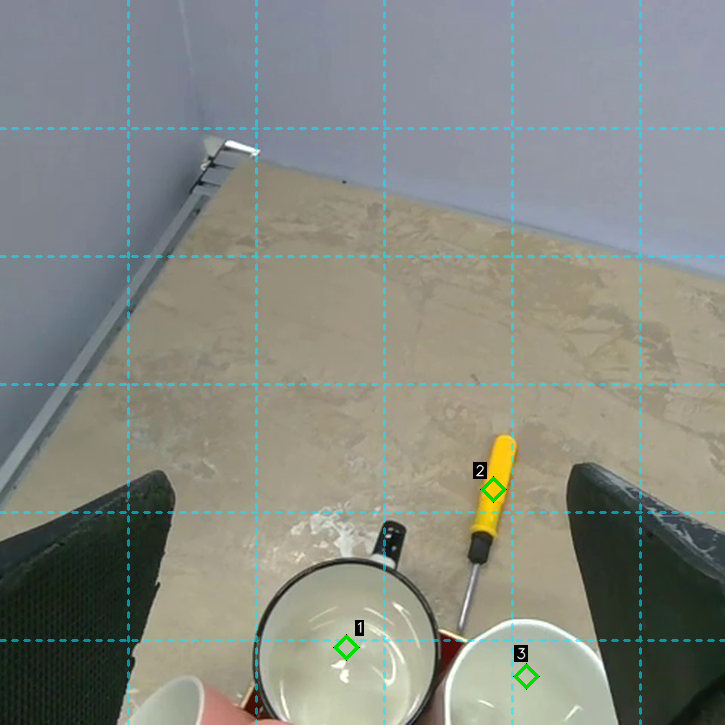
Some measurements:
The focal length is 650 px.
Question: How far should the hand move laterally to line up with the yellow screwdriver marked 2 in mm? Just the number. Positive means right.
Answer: +67

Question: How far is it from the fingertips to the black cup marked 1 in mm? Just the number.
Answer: 242

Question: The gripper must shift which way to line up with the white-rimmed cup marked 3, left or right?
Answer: right

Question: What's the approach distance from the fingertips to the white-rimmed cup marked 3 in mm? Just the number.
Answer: 21

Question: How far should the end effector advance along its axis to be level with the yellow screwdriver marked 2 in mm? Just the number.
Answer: 162

